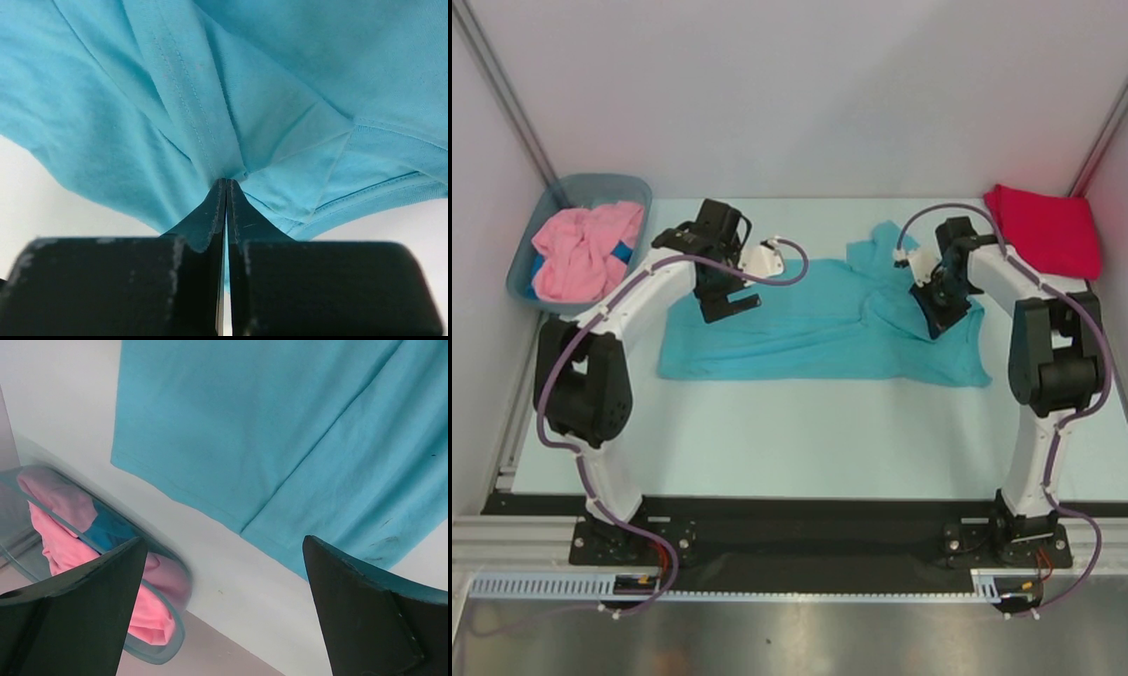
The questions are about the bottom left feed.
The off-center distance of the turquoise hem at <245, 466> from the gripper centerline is 20 millimeters right.
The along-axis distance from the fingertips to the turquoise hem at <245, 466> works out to 108 millimeters.
